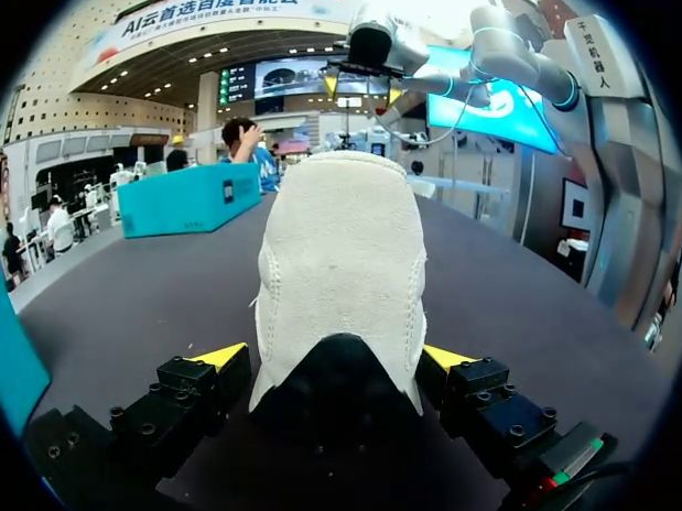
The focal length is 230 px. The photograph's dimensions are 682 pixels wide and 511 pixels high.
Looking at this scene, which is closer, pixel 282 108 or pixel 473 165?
pixel 473 165

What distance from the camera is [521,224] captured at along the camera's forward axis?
4.799 ft

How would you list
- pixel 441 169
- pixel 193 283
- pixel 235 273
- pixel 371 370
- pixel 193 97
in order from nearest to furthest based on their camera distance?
1. pixel 371 370
2. pixel 193 283
3. pixel 235 273
4. pixel 441 169
5. pixel 193 97

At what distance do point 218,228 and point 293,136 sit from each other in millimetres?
6172

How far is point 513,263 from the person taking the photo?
299mm

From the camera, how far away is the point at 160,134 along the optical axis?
15.121 ft

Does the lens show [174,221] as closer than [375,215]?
No

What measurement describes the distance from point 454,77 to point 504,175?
10.034 ft

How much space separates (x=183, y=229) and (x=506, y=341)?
1.836ft

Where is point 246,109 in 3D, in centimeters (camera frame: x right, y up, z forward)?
(-266.0, 418.9, 530.7)

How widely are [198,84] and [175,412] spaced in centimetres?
806.5

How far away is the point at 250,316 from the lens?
0.184m

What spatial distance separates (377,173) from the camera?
0.200ft

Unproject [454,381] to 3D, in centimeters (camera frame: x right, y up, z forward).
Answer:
(3.9, -4.3, 6.5)

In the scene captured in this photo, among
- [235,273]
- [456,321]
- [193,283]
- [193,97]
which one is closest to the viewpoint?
[456,321]

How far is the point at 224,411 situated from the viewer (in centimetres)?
6.7

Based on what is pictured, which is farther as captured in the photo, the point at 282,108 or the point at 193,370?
the point at 282,108

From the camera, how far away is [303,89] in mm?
4906

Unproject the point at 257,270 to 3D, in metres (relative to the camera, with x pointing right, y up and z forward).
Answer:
(-0.102, -0.018, 0.271)

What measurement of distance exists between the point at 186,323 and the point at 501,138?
1777mm

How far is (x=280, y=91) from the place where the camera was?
4.933m

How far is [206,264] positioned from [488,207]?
3.309 m

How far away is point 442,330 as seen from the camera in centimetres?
17.0
